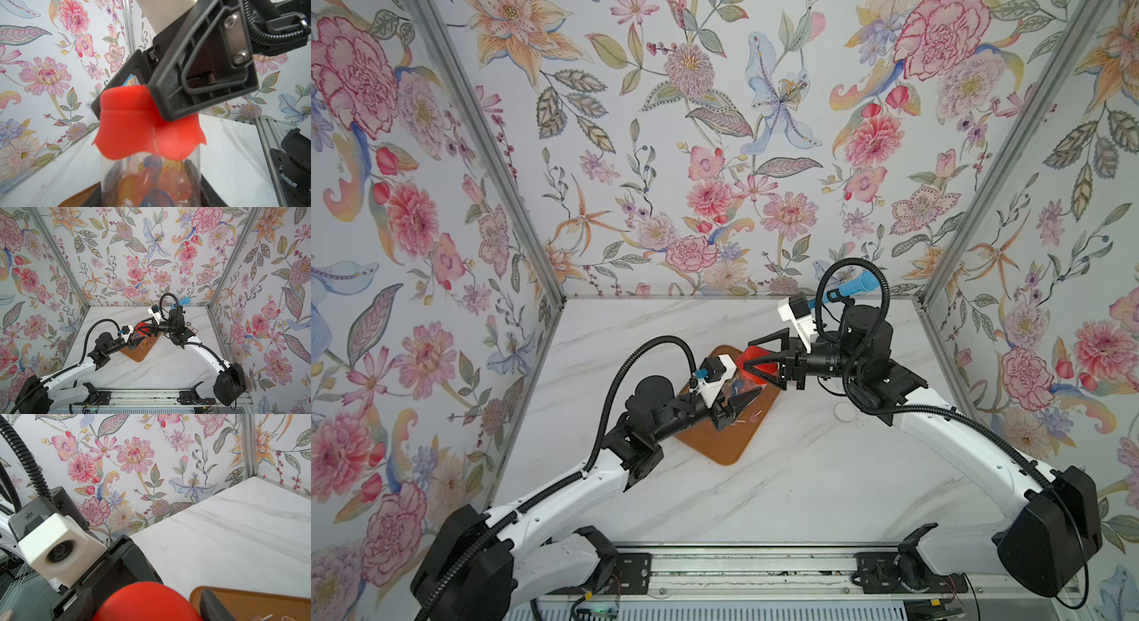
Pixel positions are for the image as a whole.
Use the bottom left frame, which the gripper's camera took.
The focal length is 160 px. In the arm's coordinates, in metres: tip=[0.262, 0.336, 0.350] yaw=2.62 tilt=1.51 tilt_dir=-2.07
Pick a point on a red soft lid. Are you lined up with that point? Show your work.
Red soft lid: at (145, 620)
Spot straight below the gripper: (147, 602)
Error right in the image: about 0.005 m
Error up in the image: about -0.019 m
Image right, in the arm's axes = (cos(yaw), sin(yaw)) = (cos(2.62), sin(2.62)) = (-0.867, 0.498)
Image up, in the arm's axes = (-sin(yaw), cos(yaw)) = (-0.498, -0.867)
Move = error right * image right + error up * image up = 0.005 * (-0.867, 0.498) + (-0.019) * (-0.498, -0.867) = (0.005, 0.019) m
Target = tip + move = (0.262, 0.336) + (0.005, 0.019) = (0.267, 0.355) m
Distance to move = sqrt(0.005^2 + 0.019^2) = 0.01965 m
Lined up (within 0.02 m)? 0.01965 < 0.02, so yes
